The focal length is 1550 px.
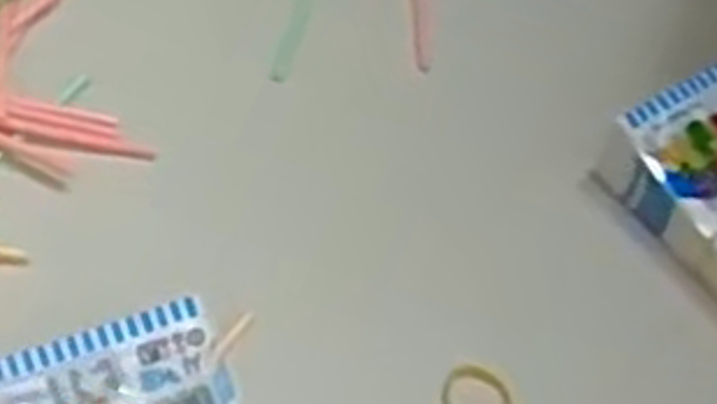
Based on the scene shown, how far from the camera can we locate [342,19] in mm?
532

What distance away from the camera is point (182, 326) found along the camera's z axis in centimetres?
44.2

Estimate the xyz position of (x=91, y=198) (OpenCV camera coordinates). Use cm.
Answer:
(-8.4, -0.1, 48.6)

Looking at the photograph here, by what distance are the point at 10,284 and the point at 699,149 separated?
21.5 cm

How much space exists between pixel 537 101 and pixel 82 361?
180 mm

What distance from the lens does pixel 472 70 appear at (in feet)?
1.725

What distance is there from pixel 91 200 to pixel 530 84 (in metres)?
0.152

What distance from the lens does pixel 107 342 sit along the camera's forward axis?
1.435 feet

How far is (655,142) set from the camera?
1.587 feet

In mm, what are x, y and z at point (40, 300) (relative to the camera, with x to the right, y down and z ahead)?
(-96, 30, 464)

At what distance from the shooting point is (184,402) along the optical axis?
0.435 meters

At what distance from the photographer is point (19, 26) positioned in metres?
0.517

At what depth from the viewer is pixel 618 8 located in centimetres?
55.3

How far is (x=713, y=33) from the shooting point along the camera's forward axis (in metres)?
0.547

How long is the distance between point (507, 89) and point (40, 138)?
0.156m

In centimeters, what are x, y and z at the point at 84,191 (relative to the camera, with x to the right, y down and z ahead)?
(-8.7, -0.3, 48.6)
